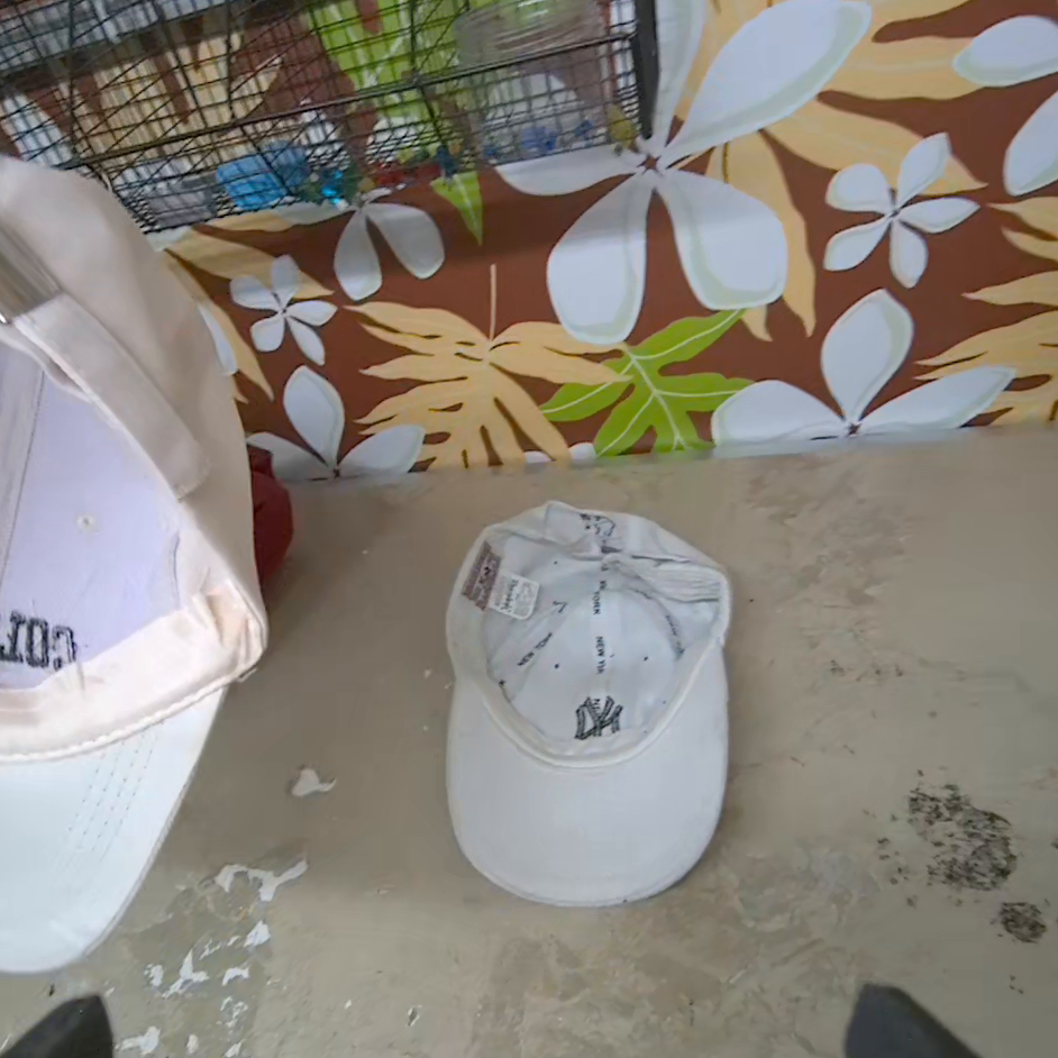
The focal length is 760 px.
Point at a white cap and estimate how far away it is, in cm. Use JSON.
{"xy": [589, 608], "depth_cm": 52.7}
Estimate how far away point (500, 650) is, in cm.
54.0
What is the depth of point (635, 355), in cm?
65.7
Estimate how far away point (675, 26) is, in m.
0.50
